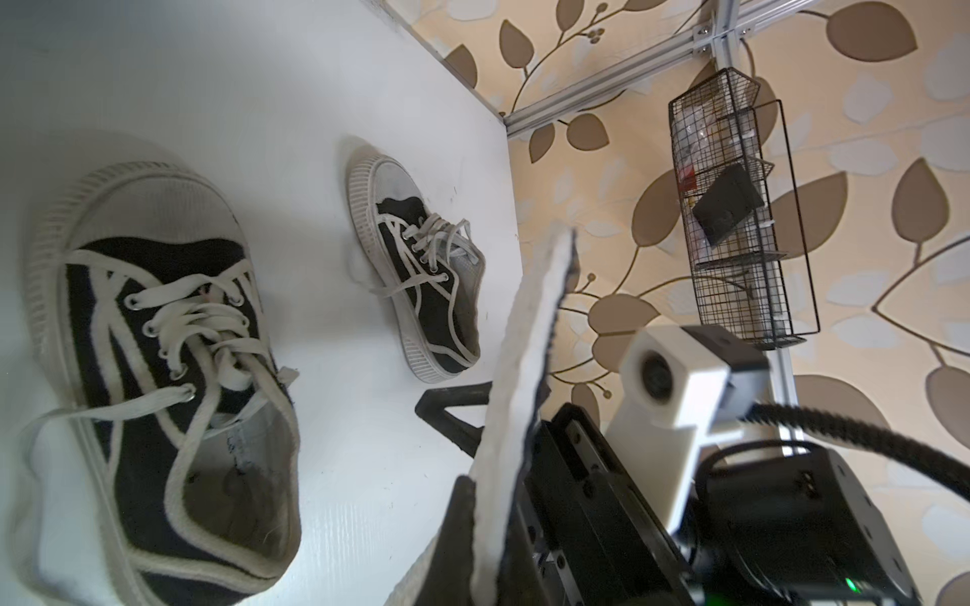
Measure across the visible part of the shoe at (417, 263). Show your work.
Actual span ≈ 10.4 cm
Opposite edges: (382, 280), (470, 240)
Span in the image = √((470 - 382)² + (280 - 240)²) = 97 px
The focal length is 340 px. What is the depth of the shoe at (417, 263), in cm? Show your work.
Depth = focal length · actual span / span in the image = 340 · 10.4 / 97 = 36.5 cm
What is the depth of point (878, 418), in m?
0.497
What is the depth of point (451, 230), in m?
0.372
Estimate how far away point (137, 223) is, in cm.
18.1
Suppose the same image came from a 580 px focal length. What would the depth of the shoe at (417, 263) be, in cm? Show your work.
Depth = focal length · actual span / span in the image = 580 · 10.4 / 97 = 62.2 cm
